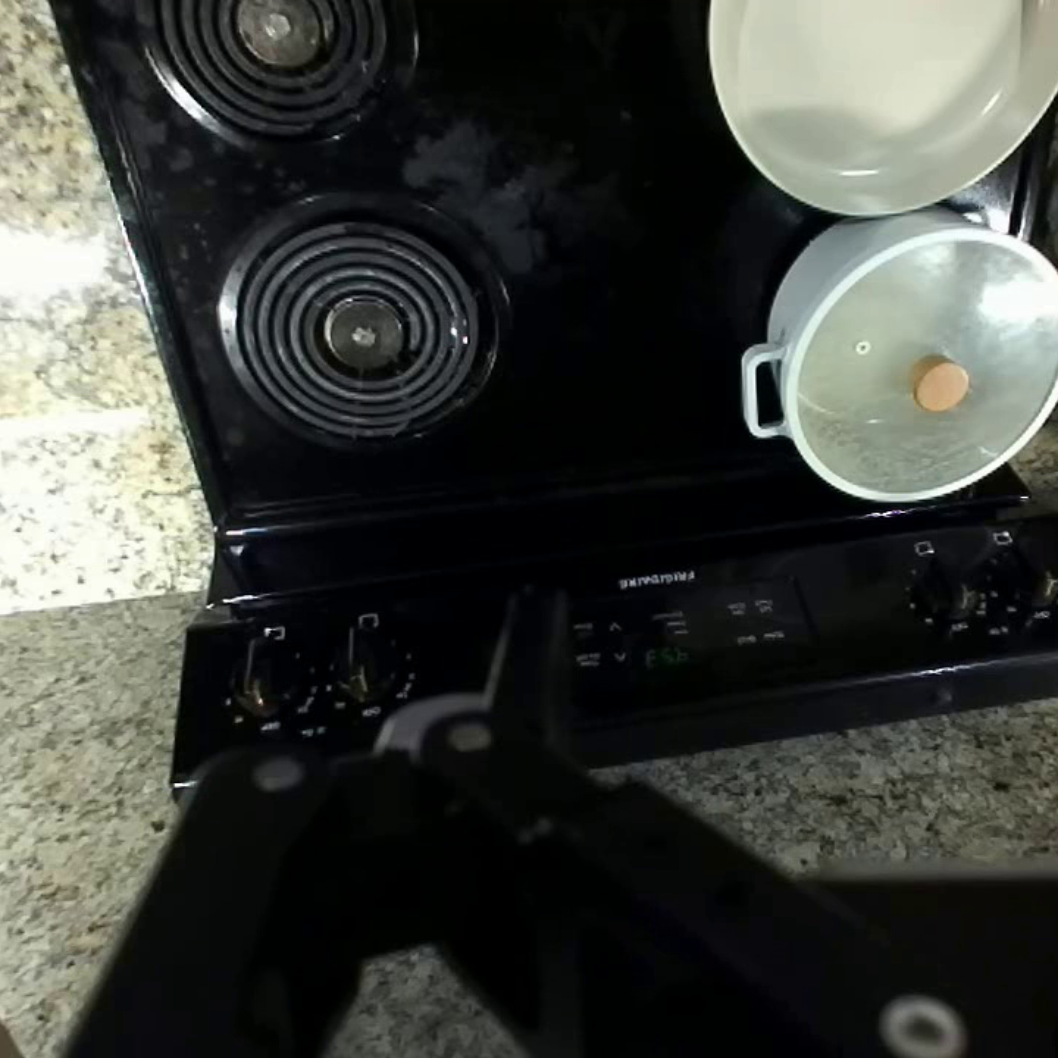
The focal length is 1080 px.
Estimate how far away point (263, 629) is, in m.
0.842
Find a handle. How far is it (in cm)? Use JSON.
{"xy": [763, 354], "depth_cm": 82.2}
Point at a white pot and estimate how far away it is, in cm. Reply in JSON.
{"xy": [913, 288], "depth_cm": 84.2}
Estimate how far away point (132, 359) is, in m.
0.897
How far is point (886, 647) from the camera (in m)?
0.907
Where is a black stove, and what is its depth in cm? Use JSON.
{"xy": [462, 232], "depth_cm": 83.0}
